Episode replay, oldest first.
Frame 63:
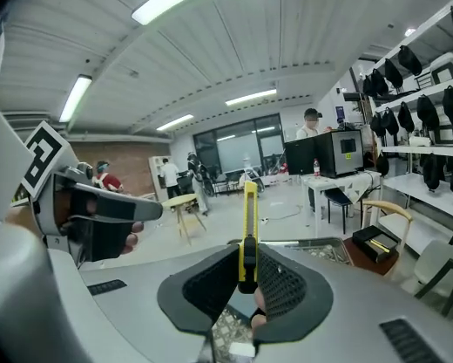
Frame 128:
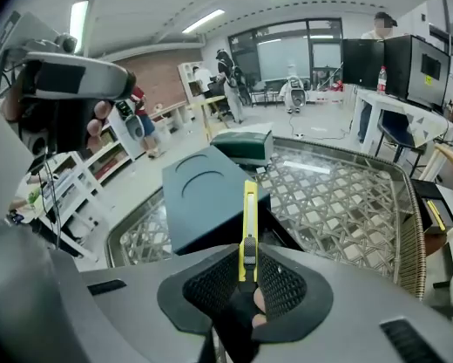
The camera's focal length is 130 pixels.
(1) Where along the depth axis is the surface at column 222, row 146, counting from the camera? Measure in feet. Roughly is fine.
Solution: It's roughly 1 foot from the lens.
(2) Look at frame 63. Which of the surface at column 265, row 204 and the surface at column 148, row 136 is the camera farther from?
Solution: Looks like the surface at column 148, row 136.
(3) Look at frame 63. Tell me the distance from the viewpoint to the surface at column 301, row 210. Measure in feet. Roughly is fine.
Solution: I'd estimate 7 feet.
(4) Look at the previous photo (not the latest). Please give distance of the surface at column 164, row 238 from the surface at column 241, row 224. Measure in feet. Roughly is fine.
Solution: 5 feet
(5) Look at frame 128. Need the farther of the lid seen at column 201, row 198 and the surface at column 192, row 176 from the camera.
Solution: My answer is the surface at column 192, row 176.
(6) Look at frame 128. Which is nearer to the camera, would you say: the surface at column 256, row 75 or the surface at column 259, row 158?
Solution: Looks like the surface at column 259, row 158.
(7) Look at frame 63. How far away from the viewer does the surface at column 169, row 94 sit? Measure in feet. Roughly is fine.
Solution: About 9 feet from the camera.
